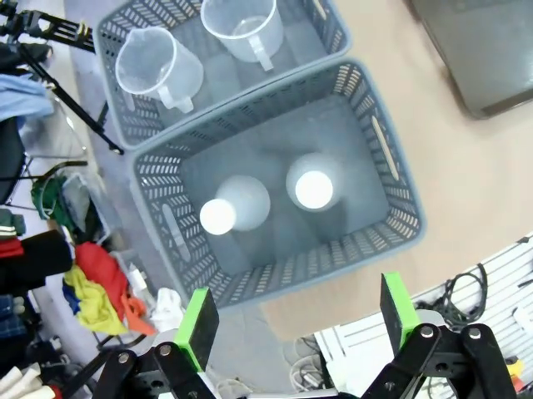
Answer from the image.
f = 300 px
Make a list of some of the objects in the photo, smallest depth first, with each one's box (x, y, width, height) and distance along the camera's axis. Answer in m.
- white bottle: [286, 153, 57, 59], 0.305 m
- white bottle: [200, 175, 71, 60], 0.353 m
- dark gray laptop: [411, 0, 122, 118], 0.365 m
- clear plastic measuring cup: [116, 27, 88, 86], 0.397 m
- gray plastic basket: [93, 0, 257, 150], 0.411 m
- clear plastic measuring cup: [201, 0, 82, 71], 0.421 m
- gray plastic basket: [129, 59, 296, 249], 0.423 m
- black cable: [416, 264, 72, 67], 0.539 m
- green cloth: [0, 209, 26, 31], 0.786 m
- yellow cloth: [64, 265, 63, 70], 1.268 m
- blue cloth: [62, 279, 19, 36], 1.314 m
- red cloth: [75, 243, 52, 78], 1.316 m
- green cloth: [31, 176, 45, 55], 1.323 m
- orange cloth: [121, 292, 36, 44], 1.334 m
- black cable: [301, 337, 20, 16], 1.421 m

